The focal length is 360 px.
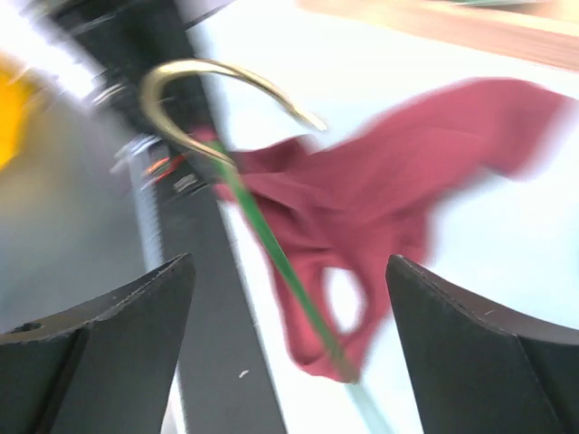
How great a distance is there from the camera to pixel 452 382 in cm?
8.9

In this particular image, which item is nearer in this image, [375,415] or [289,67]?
[375,415]

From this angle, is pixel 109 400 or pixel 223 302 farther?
pixel 223 302

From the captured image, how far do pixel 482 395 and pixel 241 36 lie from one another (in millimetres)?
639

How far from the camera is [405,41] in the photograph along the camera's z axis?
486mm

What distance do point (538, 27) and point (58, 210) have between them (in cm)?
72.8

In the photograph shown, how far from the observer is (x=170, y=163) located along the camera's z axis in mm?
549

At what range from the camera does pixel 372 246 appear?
387 mm

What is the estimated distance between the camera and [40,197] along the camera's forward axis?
62.2cm

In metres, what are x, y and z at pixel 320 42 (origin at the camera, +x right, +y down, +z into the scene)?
(0.041, -0.270, 0.535)

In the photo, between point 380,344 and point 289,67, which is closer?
point 380,344

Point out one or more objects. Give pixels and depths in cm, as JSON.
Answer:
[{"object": "metal hook", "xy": [184, 66], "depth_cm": 20.2}]

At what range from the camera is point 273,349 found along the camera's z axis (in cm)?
41.1

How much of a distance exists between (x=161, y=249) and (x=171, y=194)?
0.274 ft

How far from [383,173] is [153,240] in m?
0.34

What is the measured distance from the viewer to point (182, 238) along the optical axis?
0.50 metres

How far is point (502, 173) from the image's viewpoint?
38.9 cm

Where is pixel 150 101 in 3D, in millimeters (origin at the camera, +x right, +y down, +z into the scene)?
(-83, -69, 205)
